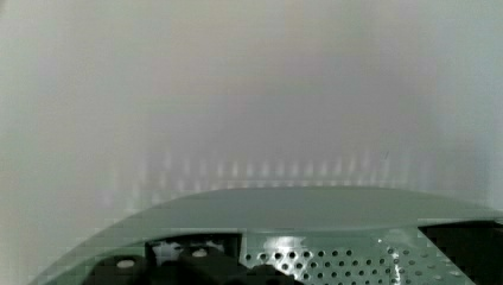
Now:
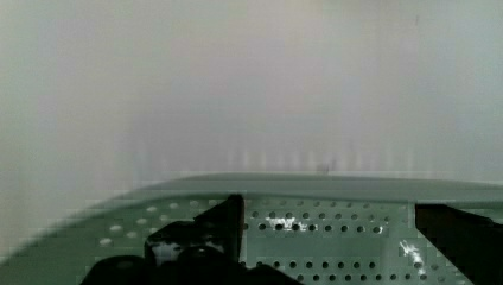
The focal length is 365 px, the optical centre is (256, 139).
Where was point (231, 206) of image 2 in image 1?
on the gripper
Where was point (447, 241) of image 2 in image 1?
on the gripper
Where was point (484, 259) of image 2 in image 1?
on the gripper
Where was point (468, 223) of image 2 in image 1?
on the gripper
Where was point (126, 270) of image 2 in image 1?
on the gripper
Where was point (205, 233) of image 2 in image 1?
on the gripper
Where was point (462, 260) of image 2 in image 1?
on the gripper
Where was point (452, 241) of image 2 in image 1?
on the gripper
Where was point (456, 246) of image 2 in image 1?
on the gripper
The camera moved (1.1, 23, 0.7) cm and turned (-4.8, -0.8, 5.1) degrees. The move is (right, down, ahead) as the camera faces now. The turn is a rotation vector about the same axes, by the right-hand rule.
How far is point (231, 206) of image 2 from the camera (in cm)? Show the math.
In image 1: it moves with the camera, so can't triangulate
Estimated depth ≈ 13.9 cm
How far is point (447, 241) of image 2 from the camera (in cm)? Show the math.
In image 1: it moves with the camera, so can't triangulate
Estimated depth ≈ 14.5 cm
